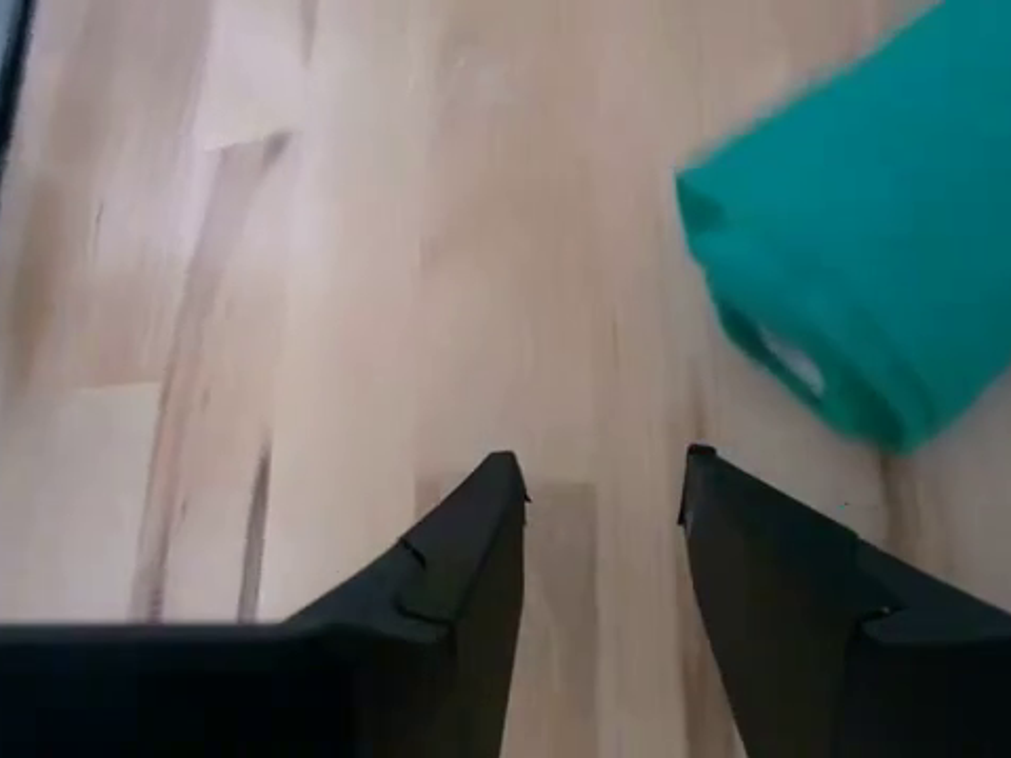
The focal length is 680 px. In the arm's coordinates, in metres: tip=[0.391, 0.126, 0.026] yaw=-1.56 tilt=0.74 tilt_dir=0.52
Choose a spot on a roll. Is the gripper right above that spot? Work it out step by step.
Roll: at (921, 232)
Spot straight below the gripper: (651, 506)
Offset right in the picture ≈ 0.048 m
Offset up in the picture ≈ 0.032 m
Picture right, in the arm's axes = (cos(yaw), sin(yaw)) = (cos(-1.56), sin(-1.56)) = (0.011, -1.000)
Picture up, in the arm's axes = (-sin(yaw), cos(yaw)) = (1.000, 0.011)
Move = offset right * picture right + offset up * picture up = 0.048 * (0.011, -1.000) + 0.032 * (1.000, 0.011) = (0.033, -0.048) m
Goal = tip + move = (0.391, 0.126) + (0.033, -0.048) = (0.424, 0.078) m
Distance to move = sqrt(0.033^2 + (-0.048)^2) = 0.058 m
Lined up (within 0.02 m)? 0.058 >= 0.02, so no
